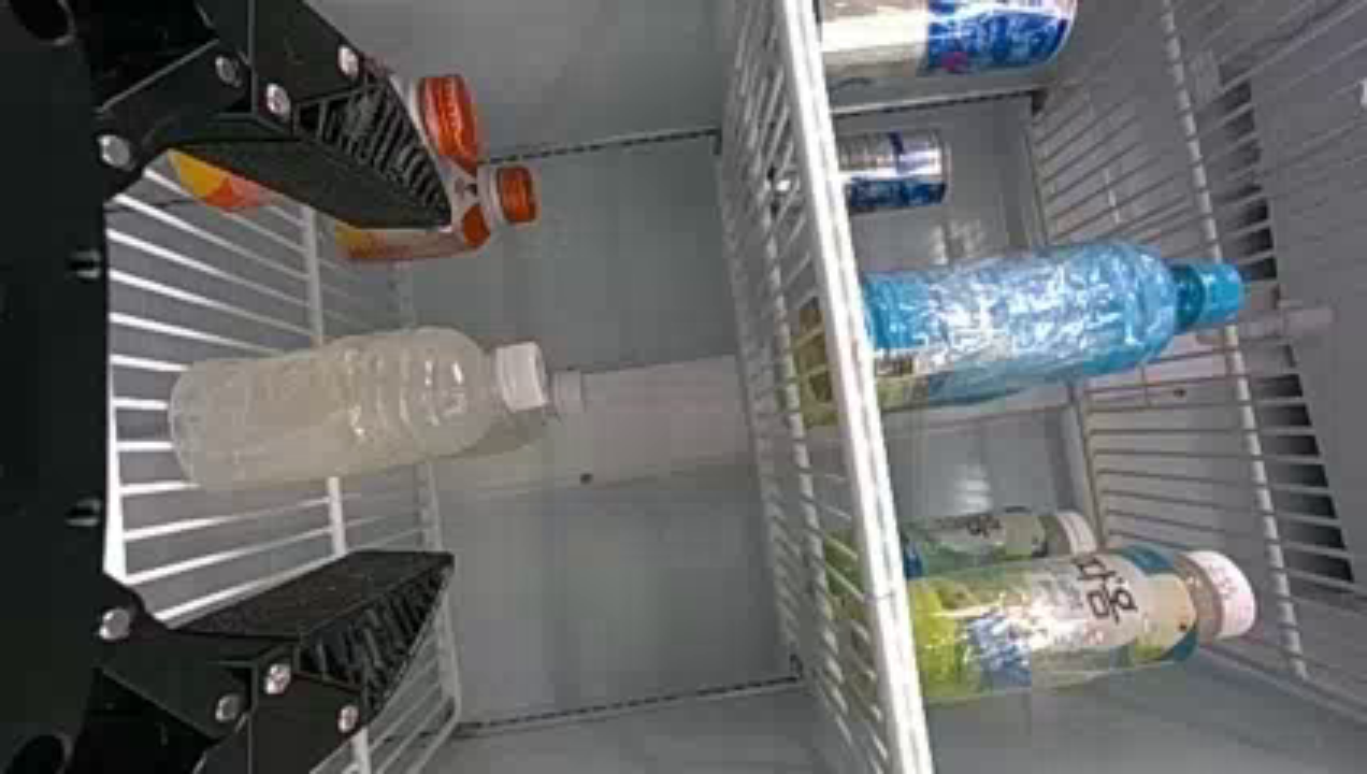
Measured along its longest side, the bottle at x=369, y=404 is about 0.155 meters.
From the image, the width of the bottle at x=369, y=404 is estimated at 0.056 meters.
